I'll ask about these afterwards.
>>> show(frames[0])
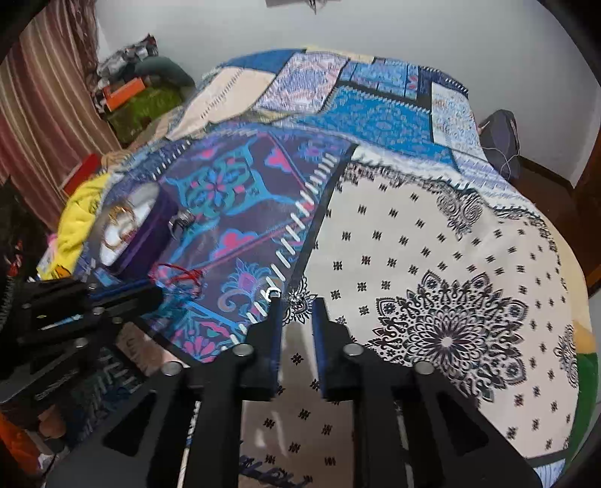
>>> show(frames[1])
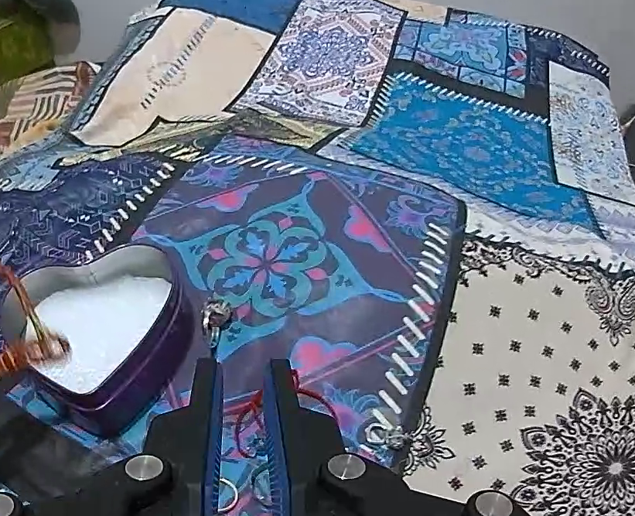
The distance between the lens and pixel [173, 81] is 57.8 centimeters.
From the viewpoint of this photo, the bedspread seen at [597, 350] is 23.8 centimeters away.
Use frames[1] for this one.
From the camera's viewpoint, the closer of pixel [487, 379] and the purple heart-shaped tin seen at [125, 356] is the purple heart-shaped tin seen at [125, 356].
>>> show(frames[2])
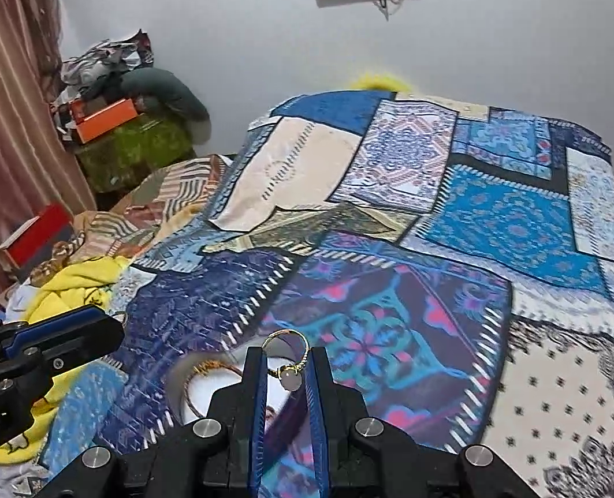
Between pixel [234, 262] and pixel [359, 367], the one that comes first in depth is pixel [359, 367].
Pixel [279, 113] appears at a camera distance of 71.4 centimeters.
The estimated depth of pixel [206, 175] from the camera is 104.2 centimeters.
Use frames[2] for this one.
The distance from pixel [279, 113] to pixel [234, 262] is 46.3 centimeters.
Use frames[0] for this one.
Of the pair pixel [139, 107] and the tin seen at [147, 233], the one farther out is pixel [139, 107].
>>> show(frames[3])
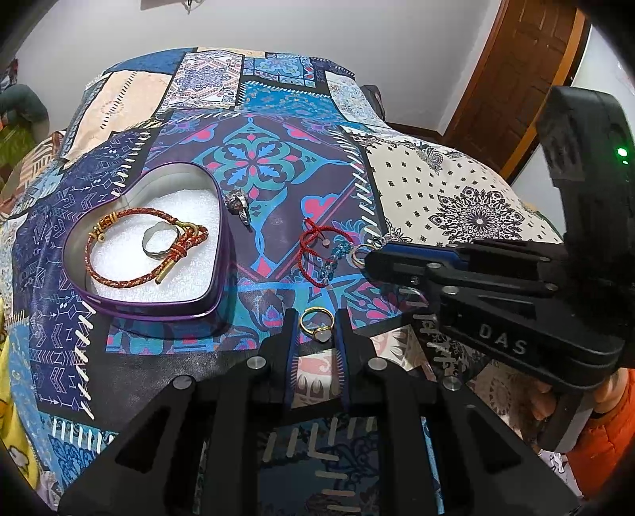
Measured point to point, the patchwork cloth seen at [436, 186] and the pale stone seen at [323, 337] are 21.6 centimeters apart.
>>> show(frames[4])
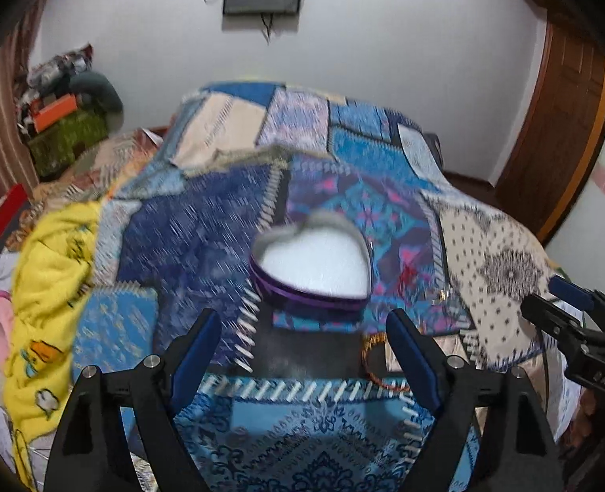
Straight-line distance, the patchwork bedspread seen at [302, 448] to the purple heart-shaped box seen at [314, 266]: 13.5 centimeters.
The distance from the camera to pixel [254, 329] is 16.8 centimeters.
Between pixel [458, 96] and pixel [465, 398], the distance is 188.4 centimeters.
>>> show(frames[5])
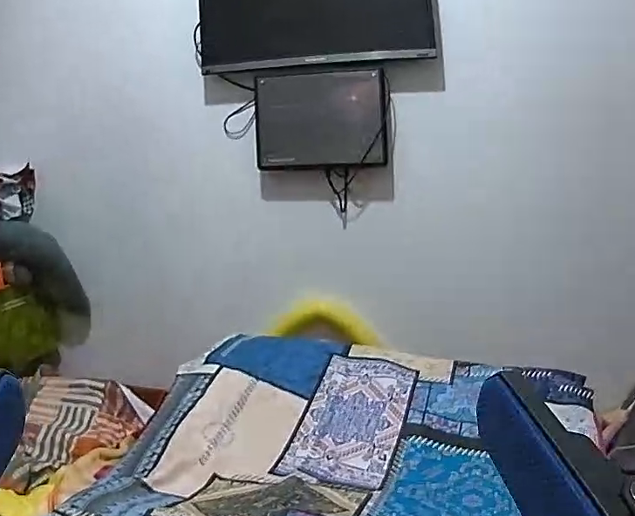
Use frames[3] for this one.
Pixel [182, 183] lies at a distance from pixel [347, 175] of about 12.9 centimeters.
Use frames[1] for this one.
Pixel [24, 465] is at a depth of 17.7 centimeters.
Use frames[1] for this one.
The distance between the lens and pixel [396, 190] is 32.9 centimeters.
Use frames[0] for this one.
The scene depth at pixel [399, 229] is 15.7 centimeters.
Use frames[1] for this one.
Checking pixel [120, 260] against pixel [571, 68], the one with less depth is pixel [120, 260].
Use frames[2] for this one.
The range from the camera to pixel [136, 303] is 39.7 centimeters.
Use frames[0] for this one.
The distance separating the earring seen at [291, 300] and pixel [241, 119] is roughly 28.6 centimeters.
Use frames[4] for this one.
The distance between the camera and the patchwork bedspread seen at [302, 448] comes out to 11.2 centimeters.
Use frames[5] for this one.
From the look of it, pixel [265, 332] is 177.7 centimeters from the camera.
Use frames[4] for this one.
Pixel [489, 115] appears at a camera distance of 125.8 centimeters.
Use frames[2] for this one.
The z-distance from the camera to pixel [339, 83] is 137.4 centimeters.
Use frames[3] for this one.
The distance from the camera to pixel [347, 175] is 19.6 centimeters.
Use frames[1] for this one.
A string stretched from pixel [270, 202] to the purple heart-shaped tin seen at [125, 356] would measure 14.5 centimeters.
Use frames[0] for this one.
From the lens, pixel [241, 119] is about 30.8 centimeters away.
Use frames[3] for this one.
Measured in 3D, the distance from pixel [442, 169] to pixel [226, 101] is 41.9 centimeters.
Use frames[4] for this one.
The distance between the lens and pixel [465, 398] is 4.9 centimeters.
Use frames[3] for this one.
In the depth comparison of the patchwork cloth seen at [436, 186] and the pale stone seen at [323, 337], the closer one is the pale stone.
